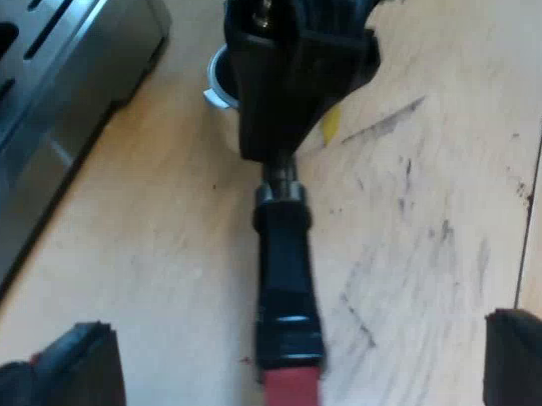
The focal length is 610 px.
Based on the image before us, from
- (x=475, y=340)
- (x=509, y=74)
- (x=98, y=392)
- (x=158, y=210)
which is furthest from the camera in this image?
(x=509, y=74)

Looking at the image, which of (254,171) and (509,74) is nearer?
(254,171)

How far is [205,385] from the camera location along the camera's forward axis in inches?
11.43

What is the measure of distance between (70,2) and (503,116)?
0.878 ft

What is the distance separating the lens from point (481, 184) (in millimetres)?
359

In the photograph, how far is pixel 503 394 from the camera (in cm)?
10.9

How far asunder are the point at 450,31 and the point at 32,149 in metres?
0.290

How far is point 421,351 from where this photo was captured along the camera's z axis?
0.991ft

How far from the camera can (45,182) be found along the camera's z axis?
1.012 feet

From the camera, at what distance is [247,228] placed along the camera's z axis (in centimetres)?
33.8

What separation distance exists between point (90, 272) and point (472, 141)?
0.238 m

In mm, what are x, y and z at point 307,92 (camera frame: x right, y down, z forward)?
(12, -37, 203)

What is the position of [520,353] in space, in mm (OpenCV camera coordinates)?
(42, 26, 101)

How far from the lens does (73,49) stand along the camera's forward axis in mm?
326

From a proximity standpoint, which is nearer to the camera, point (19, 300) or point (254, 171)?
point (19, 300)

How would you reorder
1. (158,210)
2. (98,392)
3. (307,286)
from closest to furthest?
(98,392) → (307,286) → (158,210)

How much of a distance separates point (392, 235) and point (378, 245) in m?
0.011

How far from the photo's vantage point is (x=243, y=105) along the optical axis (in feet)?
0.742

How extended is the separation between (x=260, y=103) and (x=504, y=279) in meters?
0.184

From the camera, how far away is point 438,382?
0.964 ft

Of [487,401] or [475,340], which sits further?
[475,340]

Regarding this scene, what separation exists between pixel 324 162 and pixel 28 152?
0.532ft

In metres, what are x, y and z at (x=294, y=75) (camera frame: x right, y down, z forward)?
(0.007, -0.041, 0.195)
